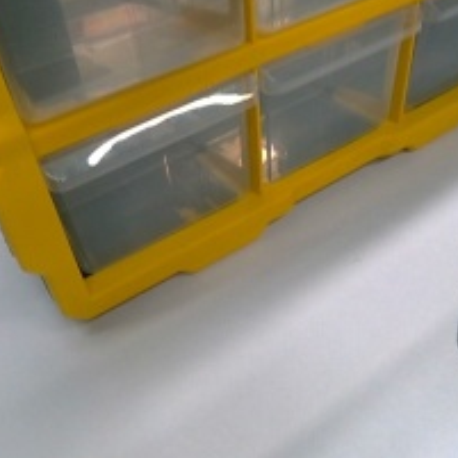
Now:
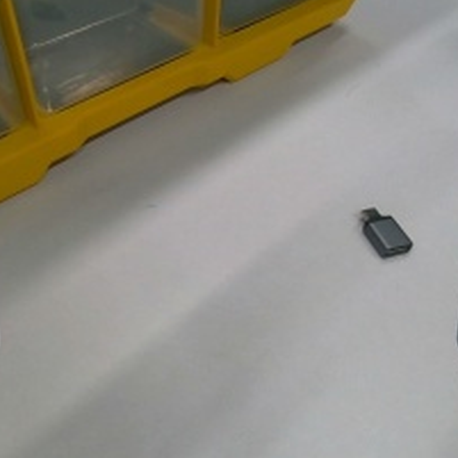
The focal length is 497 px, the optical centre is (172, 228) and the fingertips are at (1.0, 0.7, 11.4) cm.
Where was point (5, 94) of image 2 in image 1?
[240, 170]
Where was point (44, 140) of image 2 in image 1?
[268, 204]
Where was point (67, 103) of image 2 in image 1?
[281, 175]
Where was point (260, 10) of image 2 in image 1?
[437, 86]
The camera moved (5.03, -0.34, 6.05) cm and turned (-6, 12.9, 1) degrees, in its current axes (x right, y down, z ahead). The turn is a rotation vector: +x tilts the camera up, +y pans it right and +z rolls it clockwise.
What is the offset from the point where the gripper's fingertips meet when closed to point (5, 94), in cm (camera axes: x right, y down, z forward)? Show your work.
Match in image 1: (240, 170)
Lens distortion: small
Corrected for the turn = (240, 170) rotated by (6, -12.9, -1) degrees = (126, 116)
Disparity in x = 126 - 5 = 121 px
Pixels from centre = 126 - 172 = -46 px
Depth = (focal length * move right - pixels from centre * move ahead) / disparity = (497 * 5.03 - (-46) * 6.05) / 121 = (2499.91 - (-278.3)) / 121 = 2778.21 / 121 = 23.0 cm
Right of the camera = (x - centre x) * depth / focal length = (5 - 172) * 23.0 / 497 = -7.7 cm
Down from the camera = (y - centre y) * depth / focal length = (94 - 228) * 23.0 / 497 = -6.2 cm
Offset = (right, down, depth) - fingertips = (-7.7, -6.2, 23.0) - (1.0, 0.7, 11.4) = (-8.7, -6.9, 11.6) cm
Would closing now pinch that exact spot? no
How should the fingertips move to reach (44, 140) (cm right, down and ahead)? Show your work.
Match in image 1: (268, 204)
Lens distortion: small
Corrected for the turn = (268, 204) rotated by (6, -12.9, -1) degrees = (154, 151)
Disparity in x = 154 - 44 = 110 px
Pixels from centre = 154 - 172 = -18 px
Depth = (focal length * move right - pixels from centre * move ahead) / disparity = (497 * 5.03 - (-18) * 6.05) / 110 = (2499.91 - (-108.9)) / 110 = 2608.81 / 110 = 23.7 cm
Right of the camera = (x - centre x) * depth / focal length = (44 - 172) * 23.7 / 497 = -6.1 cm
Down from the camera = (y - centre y) * depth / focal length = (140 - 228) * 23.7 / 497 = -4.2 cm
Offset = (right, down, depth) - fingertips = (-6.1, -4.2, 23.7) - (1.0, 0.7, 11.4) = (-7.1, -4.9, 12.3) cm
Would closing now pinch that exact spot? no
